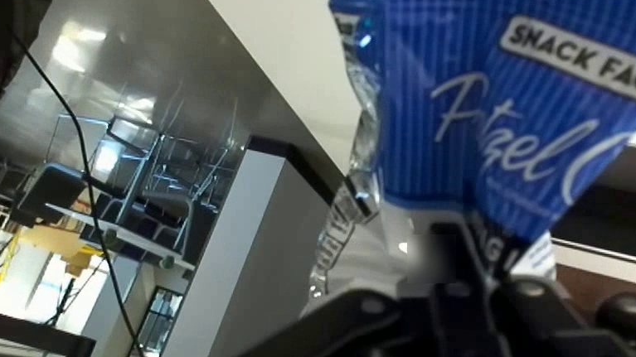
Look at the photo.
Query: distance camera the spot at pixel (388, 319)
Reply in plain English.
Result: Around 11.6cm.
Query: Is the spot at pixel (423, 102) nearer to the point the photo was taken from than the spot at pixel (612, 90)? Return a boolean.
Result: False
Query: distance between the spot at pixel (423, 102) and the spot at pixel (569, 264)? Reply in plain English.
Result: ~69.2cm
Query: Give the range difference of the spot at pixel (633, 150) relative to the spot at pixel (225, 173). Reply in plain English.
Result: Roughly -400.4cm.
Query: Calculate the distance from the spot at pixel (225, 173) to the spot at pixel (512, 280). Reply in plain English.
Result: I'd say 435.2cm.
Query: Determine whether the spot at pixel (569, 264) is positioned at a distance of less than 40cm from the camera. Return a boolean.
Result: False
